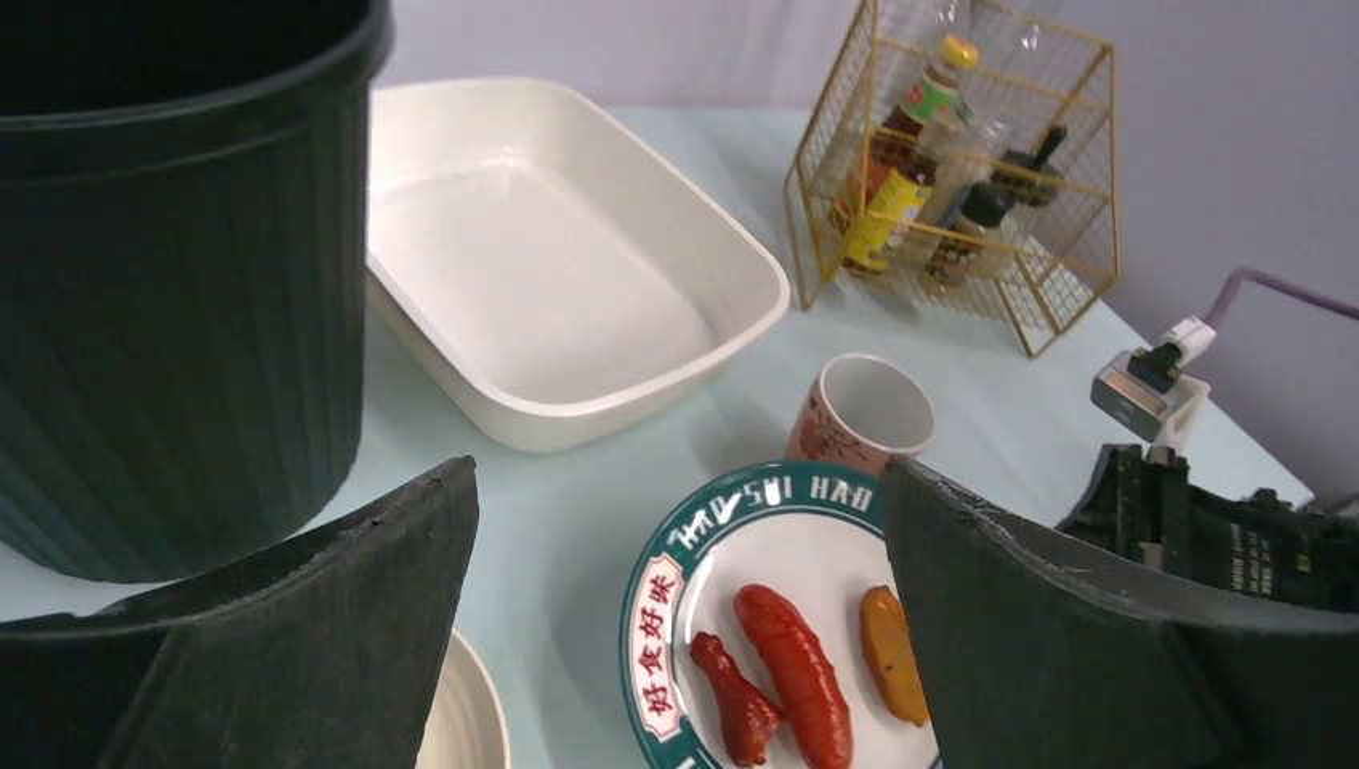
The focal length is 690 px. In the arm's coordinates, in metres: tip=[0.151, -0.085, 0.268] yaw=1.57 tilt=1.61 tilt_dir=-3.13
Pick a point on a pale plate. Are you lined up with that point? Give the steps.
Pale plate: at (776, 527)
Spot straight below the gripper: below the image
Gap right in the image ≈ 0.104 m
Gap up in the image ≈ 0.113 m
Image right, in the arm's axes = (cos(yaw), sin(yaw)) = (cos(1.57), sin(1.57)) = (0.001, 1.000)
Image up, in the arm's axes = (-sin(yaw), cos(yaw)) = (-1.000, 0.001)
Move = gap right × image right + gap up × image up = 0.104 × (0.001, 1.000) + 0.113 × (-1.000, 0.001) = (-0.113, 0.104) m
New position = tip + move = (0.151, -0.085) + (-0.113, 0.104) = (0.038, 0.019) m
Length of the move = √((-0.113)² + 0.104²) = 0.154 m
Lined up (within 0.02 m)? 0.154 ≥ 0.02, so no
